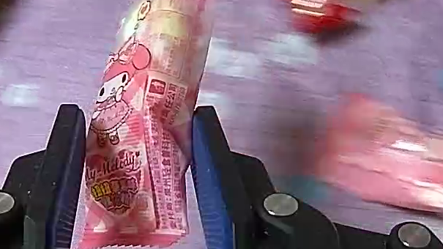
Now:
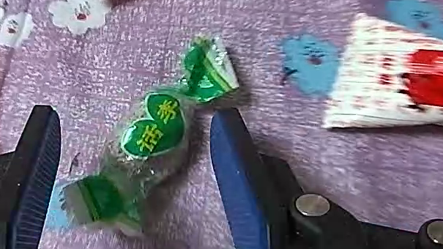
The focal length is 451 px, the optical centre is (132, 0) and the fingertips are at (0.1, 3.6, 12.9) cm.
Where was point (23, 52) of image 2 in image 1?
[249, 80]
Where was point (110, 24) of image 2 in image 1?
[319, 60]
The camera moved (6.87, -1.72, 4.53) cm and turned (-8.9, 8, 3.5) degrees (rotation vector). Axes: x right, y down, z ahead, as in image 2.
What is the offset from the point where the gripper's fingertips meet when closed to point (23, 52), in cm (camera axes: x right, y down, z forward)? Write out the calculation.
In image 1: (249, 80)
Lens distortion: small
Corrected for the turn = (249, 80) rotated by (8.9, -8, -3.5) degrees = (185, 3)
Parallax in x = 185 − 23 = 162 px
Pixels from centre = 185 − 132 = 53 px
Depth = (focal length × move right − pixels from centre × move ahead) / parallax = (451 × 6.87 − 53 × 4.53) / 162 = (3098.37 − 240.09) / 162 = 2858.28 / 162 = 17.6 cm
Right of the camera = (x − centre x) × depth / focal length = (23 − 132) × 17.6 / 451 = -4.3 cm
Down from the camera = (y − centre y) × depth / focal length = (52 − 0) × 17.6 / 451 = 2.0 cm
Offset = (right, down, depth) − fingertips = (-4.3, 2.0, 17.6) − (0.1, 3.6, 12.9) = (-4.4, -1.6, 4.7) cm
Between the fingers? no
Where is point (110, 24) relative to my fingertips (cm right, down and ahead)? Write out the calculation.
In image 1: (319, 60)
Lens distortion: too large to triangulate
Depth ≈ 17.0 cm
Right of the camera = (x − centre x) × depth / focal length = (110 − 132) × 17.0 / 451 = -0.8 cm
Down from the camera = (y − centre y) × depth / focal length = (24 − 0) × 17.0 / 451 = 0.9 cm
Offset = (right, down, depth) − fingertips = (-0.8, 0.9, 17.0) − (0.1, 3.6, 12.9) = (-0.9, -2.7, 4.1) cm
Between the fingers? no
